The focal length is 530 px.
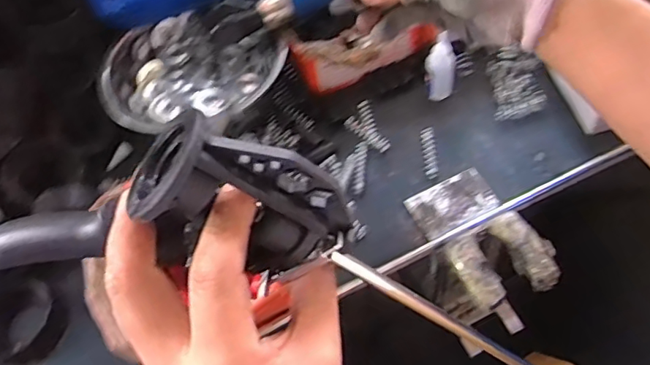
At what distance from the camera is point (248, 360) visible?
0.670ft

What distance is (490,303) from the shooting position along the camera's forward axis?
41.5 centimetres

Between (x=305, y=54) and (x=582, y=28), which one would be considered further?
(x=305, y=54)

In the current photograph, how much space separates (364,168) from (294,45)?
0.466ft

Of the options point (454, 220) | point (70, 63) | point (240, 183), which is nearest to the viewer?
point (240, 183)

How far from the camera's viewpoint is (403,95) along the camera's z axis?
561mm

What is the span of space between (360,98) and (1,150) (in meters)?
0.346

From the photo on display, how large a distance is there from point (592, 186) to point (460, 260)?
20.8 centimetres

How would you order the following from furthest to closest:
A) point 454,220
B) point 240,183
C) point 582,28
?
point 454,220 > point 582,28 > point 240,183

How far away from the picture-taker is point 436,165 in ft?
1.665

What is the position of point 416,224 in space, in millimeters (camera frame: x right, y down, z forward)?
(86, 38, 485)

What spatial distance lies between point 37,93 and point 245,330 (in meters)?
0.423

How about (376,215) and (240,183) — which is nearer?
(240,183)

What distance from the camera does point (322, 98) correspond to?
1.869 feet

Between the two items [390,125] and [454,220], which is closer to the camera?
[454,220]

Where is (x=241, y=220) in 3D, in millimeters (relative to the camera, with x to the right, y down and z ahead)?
(-32, 14, 208)

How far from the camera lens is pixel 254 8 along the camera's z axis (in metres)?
0.508

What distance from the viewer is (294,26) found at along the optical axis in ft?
1.717

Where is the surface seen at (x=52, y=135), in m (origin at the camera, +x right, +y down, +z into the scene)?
(-0.271, -0.048, 0.538)

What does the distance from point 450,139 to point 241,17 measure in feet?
0.785

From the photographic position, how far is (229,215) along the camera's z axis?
0.682 ft

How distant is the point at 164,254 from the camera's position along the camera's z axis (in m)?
0.233

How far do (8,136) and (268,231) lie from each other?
1.278ft
